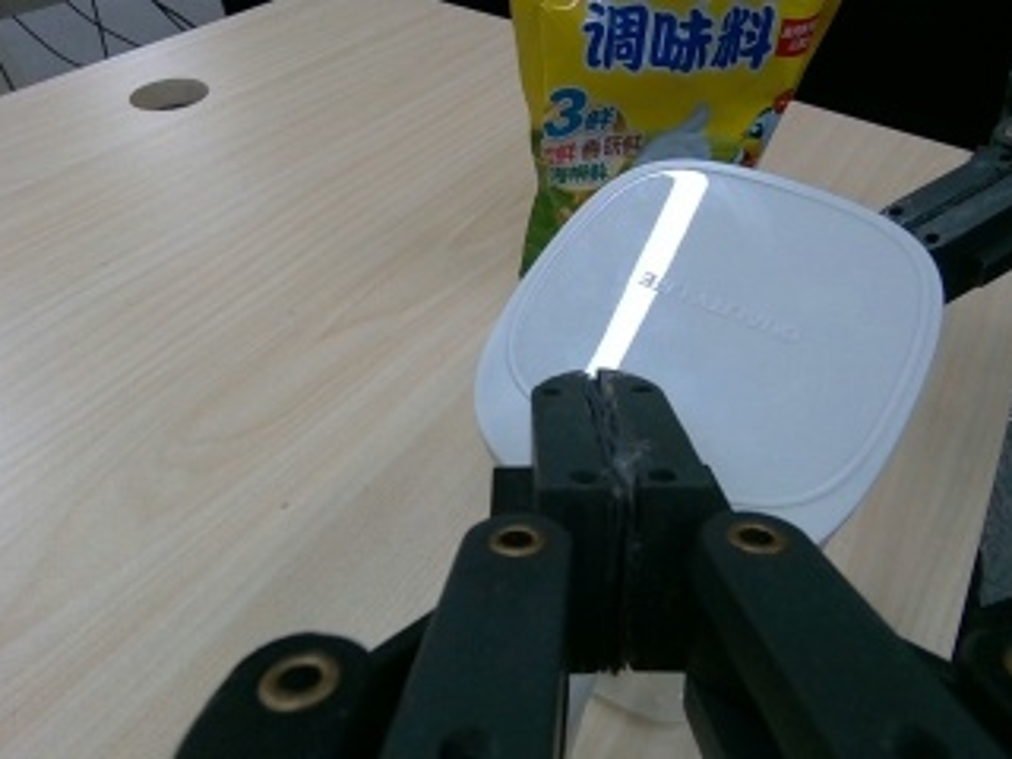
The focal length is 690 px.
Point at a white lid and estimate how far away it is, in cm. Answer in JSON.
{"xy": [722, 283], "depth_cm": 14.0}
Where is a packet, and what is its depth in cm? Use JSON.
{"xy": [662, 77], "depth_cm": 24.9}
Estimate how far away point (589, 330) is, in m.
0.145
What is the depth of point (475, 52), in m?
0.527
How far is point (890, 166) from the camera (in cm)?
43.2
